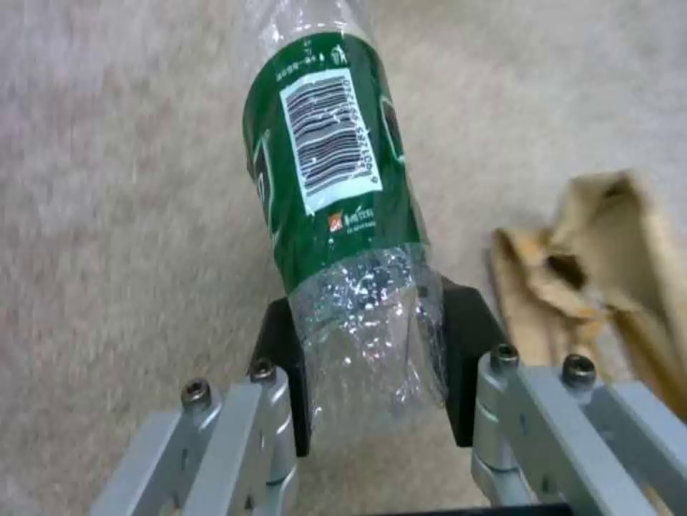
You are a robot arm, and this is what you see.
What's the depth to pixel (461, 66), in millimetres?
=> 300 millimetres
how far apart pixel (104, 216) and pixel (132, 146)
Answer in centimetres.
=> 3 centimetres
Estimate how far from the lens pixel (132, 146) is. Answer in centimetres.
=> 18 centimetres
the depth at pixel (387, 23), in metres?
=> 0.29 metres
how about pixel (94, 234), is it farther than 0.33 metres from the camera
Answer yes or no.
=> No
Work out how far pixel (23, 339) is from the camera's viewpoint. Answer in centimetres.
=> 13 centimetres
